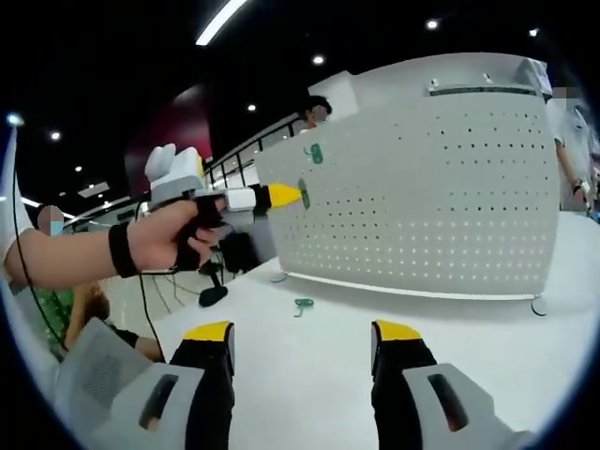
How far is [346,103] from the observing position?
2.261m

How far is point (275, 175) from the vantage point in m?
0.501

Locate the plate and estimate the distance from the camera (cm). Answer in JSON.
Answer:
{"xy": [441, 206], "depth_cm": 27.5}

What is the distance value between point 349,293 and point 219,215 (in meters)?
0.338

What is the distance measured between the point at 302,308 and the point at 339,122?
0.397 meters

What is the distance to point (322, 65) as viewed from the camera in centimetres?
233.8

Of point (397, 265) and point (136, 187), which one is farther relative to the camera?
point (136, 187)

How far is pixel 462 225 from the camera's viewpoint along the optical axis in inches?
10.09

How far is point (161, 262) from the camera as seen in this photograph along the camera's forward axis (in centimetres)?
16.9

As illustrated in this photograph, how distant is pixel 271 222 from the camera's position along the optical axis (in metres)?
0.572

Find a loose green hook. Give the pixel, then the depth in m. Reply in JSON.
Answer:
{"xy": [302, 306], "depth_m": 0.422}

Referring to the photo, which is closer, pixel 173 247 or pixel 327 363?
pixel 173 247

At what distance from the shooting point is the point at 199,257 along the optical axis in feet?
0.669

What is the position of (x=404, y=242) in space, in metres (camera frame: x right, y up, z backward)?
(0.191, -0.019, -0.340)

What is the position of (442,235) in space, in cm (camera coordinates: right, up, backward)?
(24.5, -0.6, -28.6)

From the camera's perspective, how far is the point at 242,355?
29.4 cm

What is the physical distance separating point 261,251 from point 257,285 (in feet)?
6.845

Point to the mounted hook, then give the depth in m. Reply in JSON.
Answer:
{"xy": [314, 153], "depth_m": 0.403}

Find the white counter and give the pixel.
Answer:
(469,347)

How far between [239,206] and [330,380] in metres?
0.257

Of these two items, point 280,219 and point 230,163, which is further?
point 230,163
